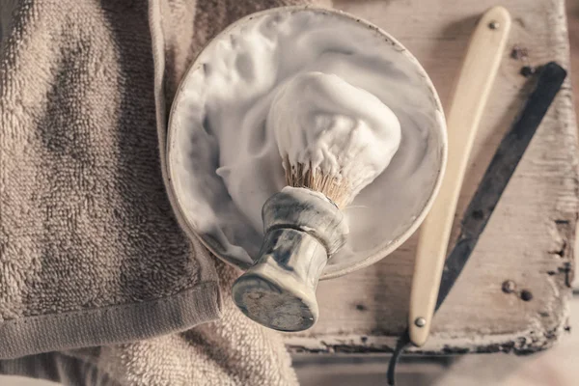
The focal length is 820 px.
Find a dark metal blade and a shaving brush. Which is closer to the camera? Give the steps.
Dark metal blade: at (500, 174), depth: about 37.9 cm
Shaving brush: at (314, 192), depth: about 28.3 cm
Comparison: 28.3 < 37.9
Answer: shaving brush
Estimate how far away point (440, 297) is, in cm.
37.7
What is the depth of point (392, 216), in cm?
30.9
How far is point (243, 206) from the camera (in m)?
0.314
